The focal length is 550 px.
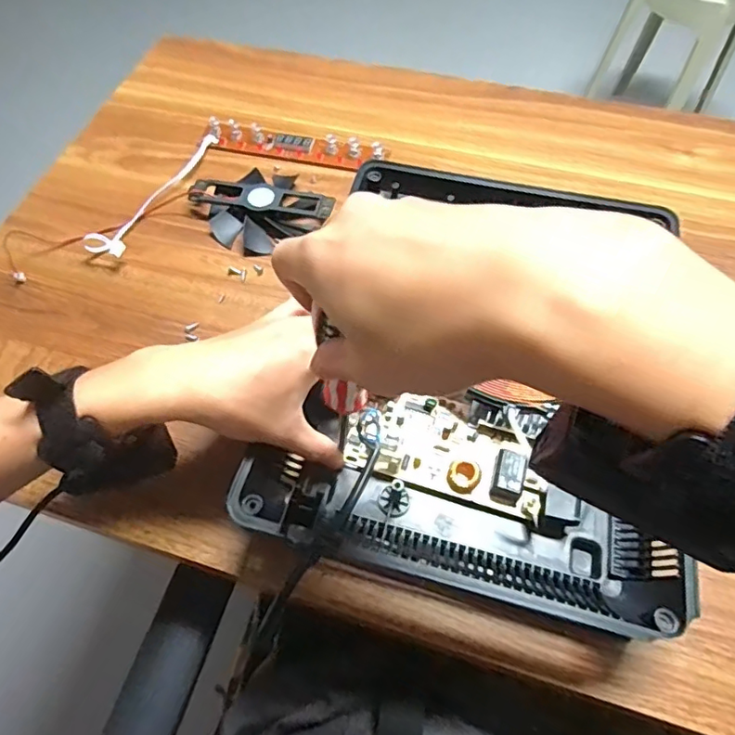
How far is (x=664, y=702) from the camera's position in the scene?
34.6 cm

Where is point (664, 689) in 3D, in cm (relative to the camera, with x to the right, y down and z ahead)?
(17.8, 19.4, 34.9)

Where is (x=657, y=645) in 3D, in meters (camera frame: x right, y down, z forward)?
(0.180, 0.173, 0.359)

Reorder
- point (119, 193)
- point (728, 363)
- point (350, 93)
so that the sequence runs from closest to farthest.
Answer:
point (728, 363), point (119, 193), point (350, 93)

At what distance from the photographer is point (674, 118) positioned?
2.072ft

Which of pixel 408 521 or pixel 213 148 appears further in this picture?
pixel 213 148

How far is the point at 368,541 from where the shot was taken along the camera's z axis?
37.0 centimetres

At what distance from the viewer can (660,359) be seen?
0.439 feet

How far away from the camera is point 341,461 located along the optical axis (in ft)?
1.269

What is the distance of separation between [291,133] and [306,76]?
0.346ft

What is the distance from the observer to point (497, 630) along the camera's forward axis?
36.5 centimetres

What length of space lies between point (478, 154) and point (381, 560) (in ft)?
1.405

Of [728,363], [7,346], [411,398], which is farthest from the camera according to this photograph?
[7,346]

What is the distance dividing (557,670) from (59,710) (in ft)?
1.758

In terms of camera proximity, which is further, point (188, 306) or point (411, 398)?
point (188, 306)

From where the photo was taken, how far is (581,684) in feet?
1.157

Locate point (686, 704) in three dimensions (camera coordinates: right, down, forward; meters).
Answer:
(0.190, 0.201, 0.346)

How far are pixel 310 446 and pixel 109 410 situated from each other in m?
0.126

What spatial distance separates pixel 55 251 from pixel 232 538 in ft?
1.089

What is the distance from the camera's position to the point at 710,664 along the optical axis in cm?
35.6

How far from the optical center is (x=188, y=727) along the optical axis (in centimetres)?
41.5

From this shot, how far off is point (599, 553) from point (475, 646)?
0.330ft

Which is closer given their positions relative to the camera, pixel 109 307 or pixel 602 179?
pixel 109 307
